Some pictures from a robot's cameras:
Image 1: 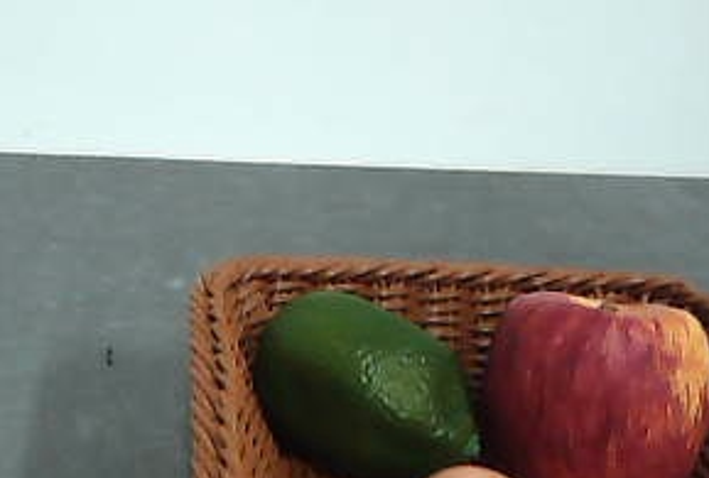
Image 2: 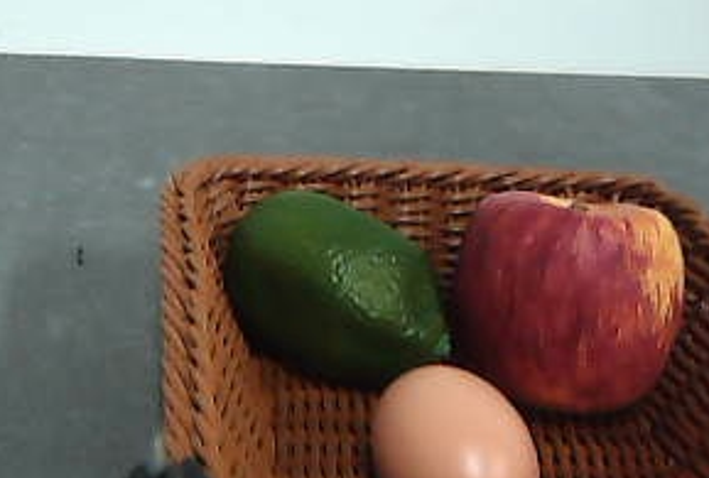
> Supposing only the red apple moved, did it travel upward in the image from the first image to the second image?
Yes.
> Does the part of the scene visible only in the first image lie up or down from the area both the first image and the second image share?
Up.
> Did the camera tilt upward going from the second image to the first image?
Yes.
